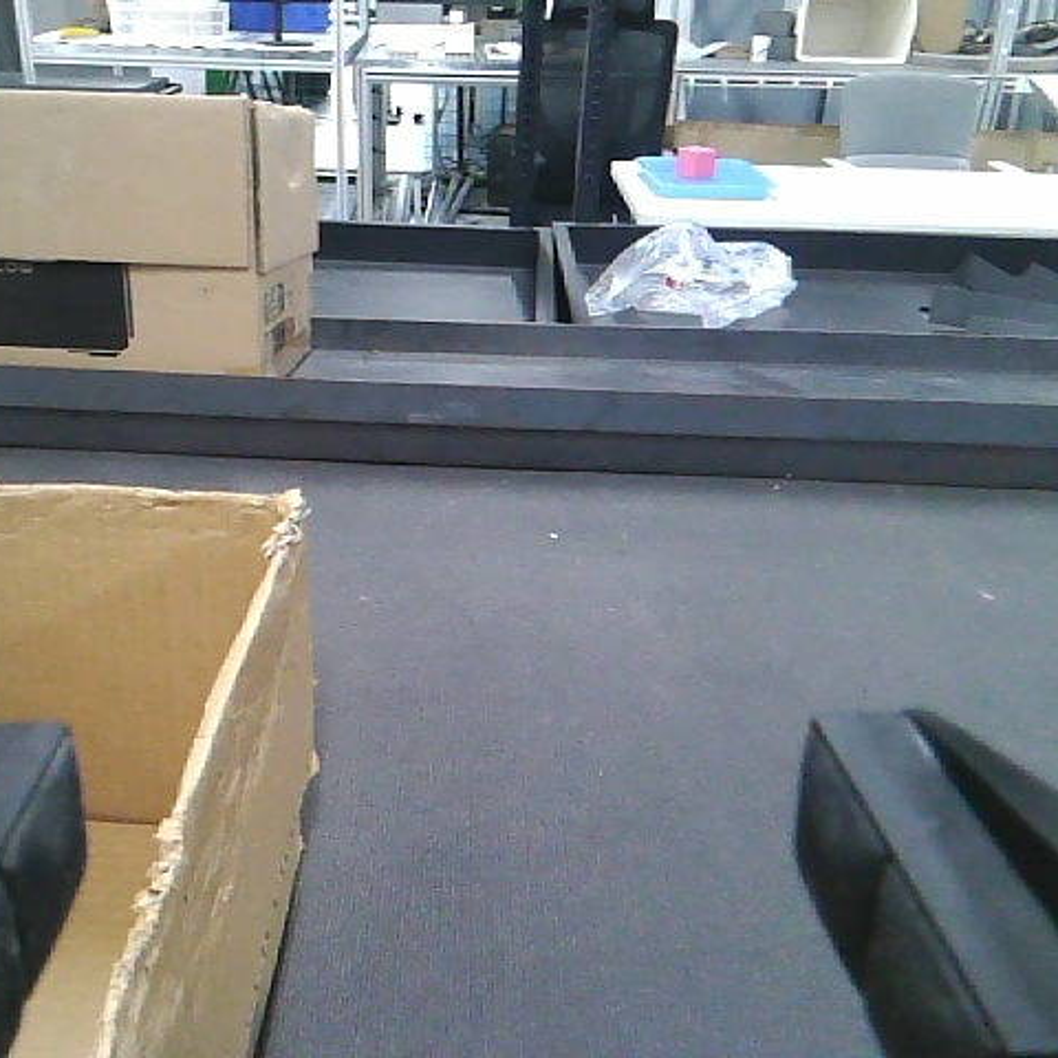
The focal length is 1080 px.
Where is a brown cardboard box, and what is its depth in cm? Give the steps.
Location: (186, 192)
Endpoints: (14, 363), (22, 92)
Size in pixels = √((22 - 14)² + (363 - 92)²) = 271 px
Physical size ≈ 21.7 cm
Distance from the camera = focal length · physical size / size in pixels = 1080 · 21.7 / 271 = 86.5 cm
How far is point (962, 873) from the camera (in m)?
0.083
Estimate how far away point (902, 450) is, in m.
0.891
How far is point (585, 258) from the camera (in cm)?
173.3
